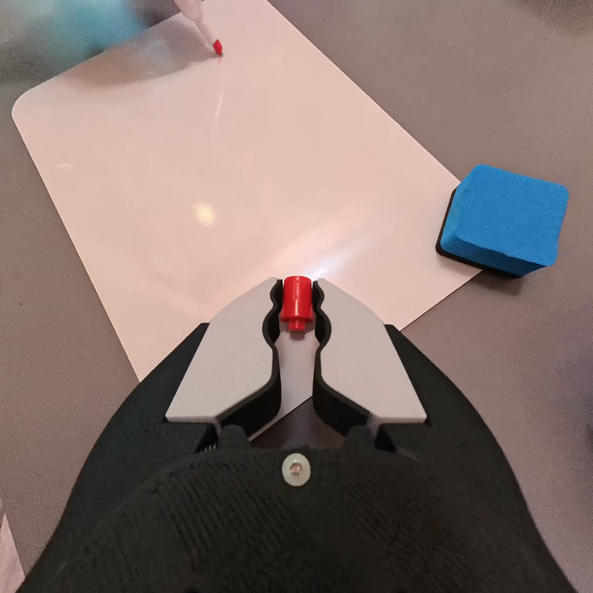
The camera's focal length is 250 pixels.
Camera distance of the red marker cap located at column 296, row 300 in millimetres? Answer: 128 millimetres
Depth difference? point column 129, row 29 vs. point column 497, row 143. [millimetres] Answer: 50 millimetres
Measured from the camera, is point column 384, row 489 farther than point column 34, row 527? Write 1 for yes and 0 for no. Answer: 0
